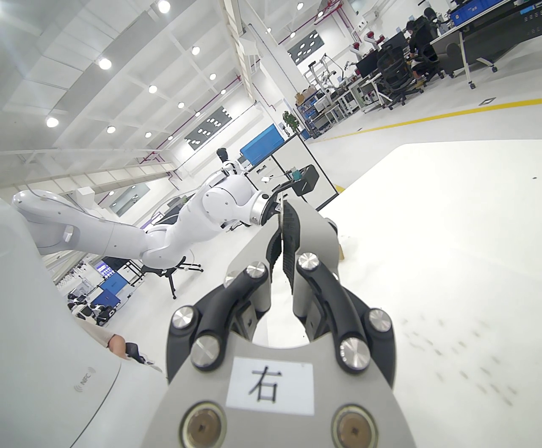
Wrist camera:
Prompt: Nearer to camera: the surface at <387, 182>, or the surface at <448, 200>?
Response: The surface at <448, 200>.

Prompt: depth from camera for the surface at <490, 284>
Roughly is fine.
Response: 21 cm.

Prompt: Depth-wise, the surface at <300, 340> or the surface at <368, 205>: which comes first?
Response: The surface at <300, 340>.

